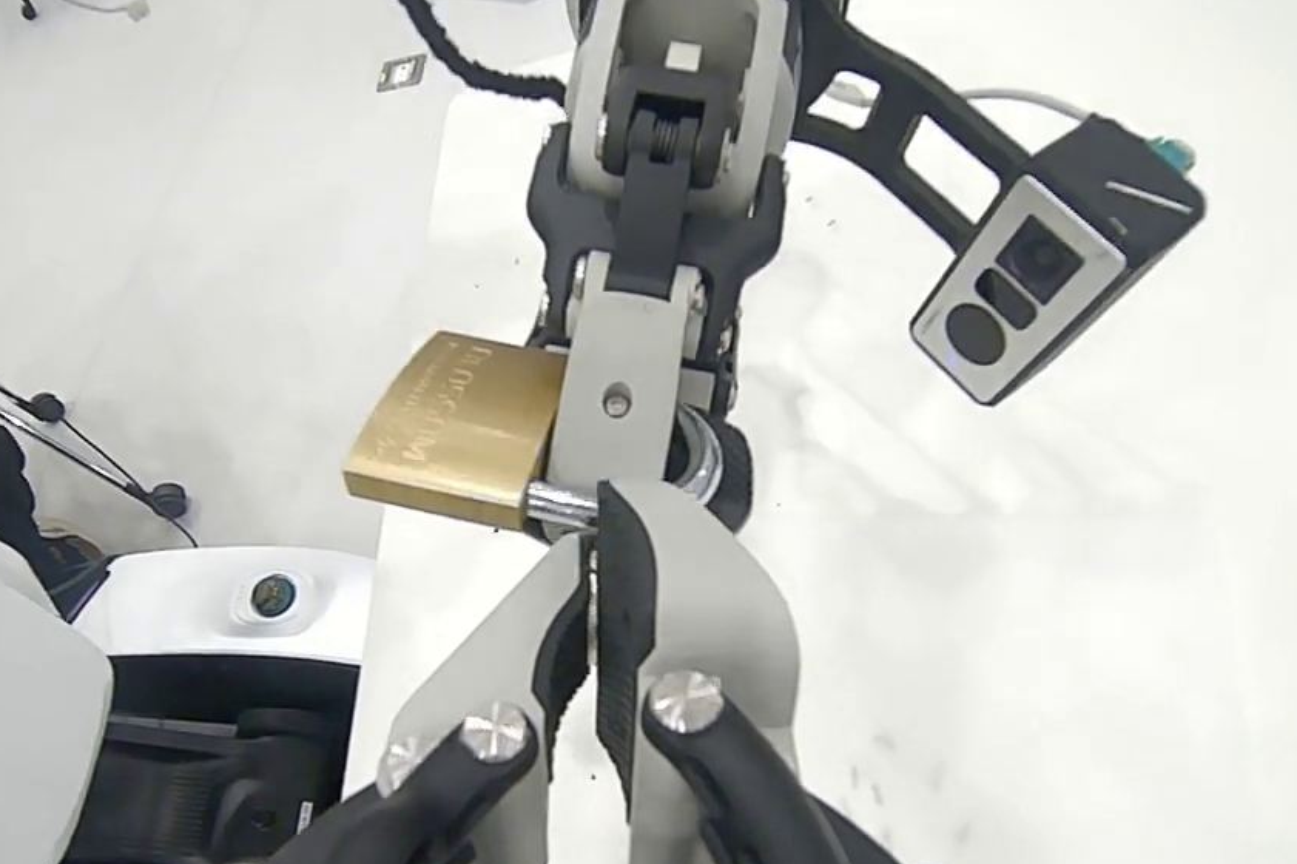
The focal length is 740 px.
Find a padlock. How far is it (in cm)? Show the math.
Pixel: (448, 438)
Opposite edges: (375, 407), (547, 444)
Apparent size = sqrt((547 - 375)^2 + (444 - 407)^2) = 176 px
Physical size: about 3.5 cm
Depth = focal length * physical size / apparent size = 740 * 3.5 / 176 = 14.7 cm
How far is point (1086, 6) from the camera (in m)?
0.405
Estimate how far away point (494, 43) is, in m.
1.863
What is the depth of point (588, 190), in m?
0.142
